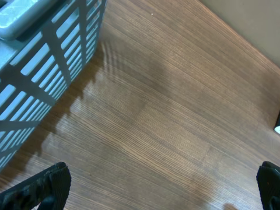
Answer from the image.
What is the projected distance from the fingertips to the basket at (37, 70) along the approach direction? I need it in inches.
Still 3.1 in.
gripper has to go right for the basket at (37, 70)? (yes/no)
no
